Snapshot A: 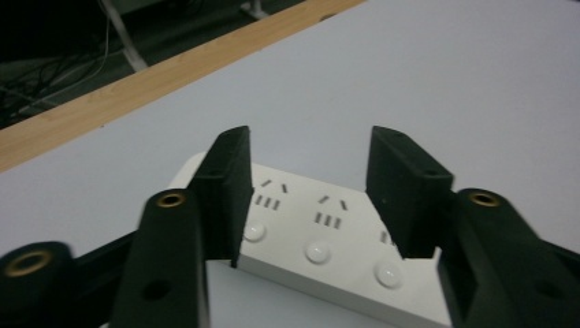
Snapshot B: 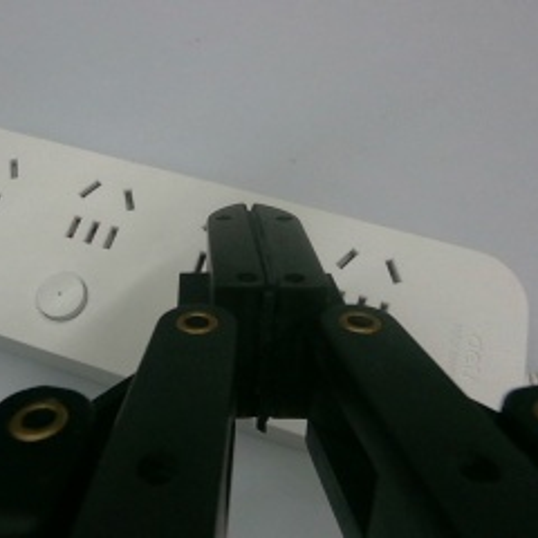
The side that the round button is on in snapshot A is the right.
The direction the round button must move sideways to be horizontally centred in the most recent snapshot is right.
